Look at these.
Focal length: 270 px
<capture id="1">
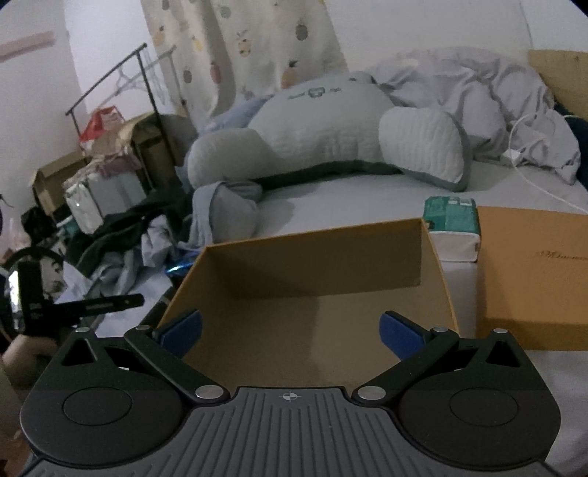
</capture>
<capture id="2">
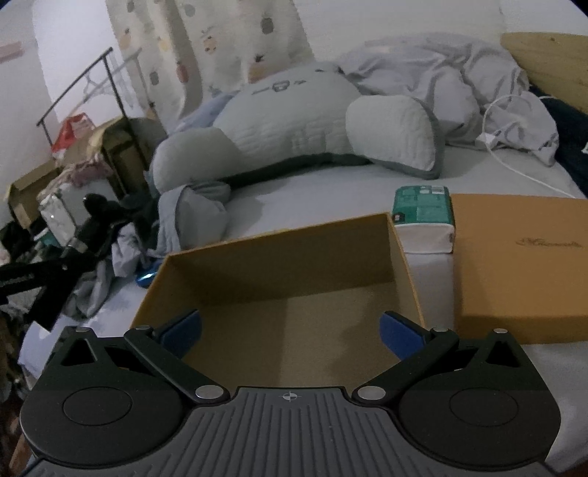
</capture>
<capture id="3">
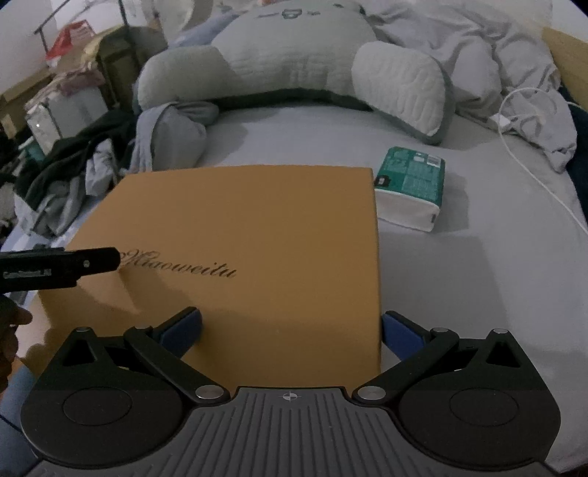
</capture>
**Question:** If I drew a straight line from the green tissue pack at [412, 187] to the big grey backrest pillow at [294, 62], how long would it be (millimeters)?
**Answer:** 430 mm

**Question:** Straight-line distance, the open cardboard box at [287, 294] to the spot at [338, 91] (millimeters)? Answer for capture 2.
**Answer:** 556 mm

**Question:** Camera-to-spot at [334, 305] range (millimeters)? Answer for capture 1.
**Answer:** 379 mm

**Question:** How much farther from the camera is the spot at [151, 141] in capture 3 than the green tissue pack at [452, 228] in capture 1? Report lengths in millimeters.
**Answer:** 92 mm

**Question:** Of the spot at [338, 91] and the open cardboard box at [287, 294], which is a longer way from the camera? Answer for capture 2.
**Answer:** The spot at [338, 91]

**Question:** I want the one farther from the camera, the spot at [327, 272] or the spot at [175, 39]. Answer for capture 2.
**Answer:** The spot at [175, 39]

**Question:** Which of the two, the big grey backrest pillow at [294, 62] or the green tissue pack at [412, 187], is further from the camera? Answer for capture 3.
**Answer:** The big grey backrest pillow

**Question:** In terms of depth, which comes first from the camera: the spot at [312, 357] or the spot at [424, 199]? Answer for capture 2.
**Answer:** The spot at [312, 357]

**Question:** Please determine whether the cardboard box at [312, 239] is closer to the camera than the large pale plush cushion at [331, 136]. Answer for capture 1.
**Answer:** Yes

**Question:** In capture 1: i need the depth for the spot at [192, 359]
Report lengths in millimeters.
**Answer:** 308 mm

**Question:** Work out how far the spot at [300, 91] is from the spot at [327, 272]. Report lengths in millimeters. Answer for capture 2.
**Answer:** 551 mm

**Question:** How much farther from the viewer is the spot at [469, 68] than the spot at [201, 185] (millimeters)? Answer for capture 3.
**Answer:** 289 mm

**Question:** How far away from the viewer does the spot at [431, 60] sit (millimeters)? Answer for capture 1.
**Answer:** 780 mm

